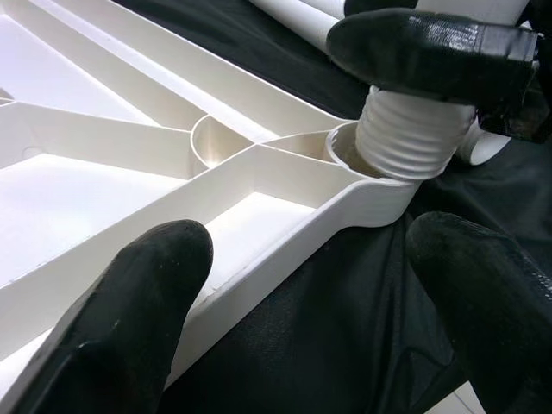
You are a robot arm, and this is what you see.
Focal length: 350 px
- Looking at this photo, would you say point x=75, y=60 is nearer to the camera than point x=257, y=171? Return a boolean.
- False
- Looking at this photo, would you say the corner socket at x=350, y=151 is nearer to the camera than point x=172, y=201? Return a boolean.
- False
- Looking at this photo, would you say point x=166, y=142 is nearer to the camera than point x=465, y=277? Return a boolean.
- False
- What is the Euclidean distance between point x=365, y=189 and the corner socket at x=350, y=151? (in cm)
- 4 centimetres.
